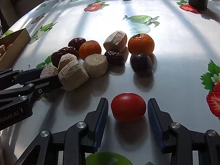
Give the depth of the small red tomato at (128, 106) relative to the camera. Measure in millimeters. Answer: 103 millimeters
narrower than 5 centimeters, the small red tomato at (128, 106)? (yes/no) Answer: Yes
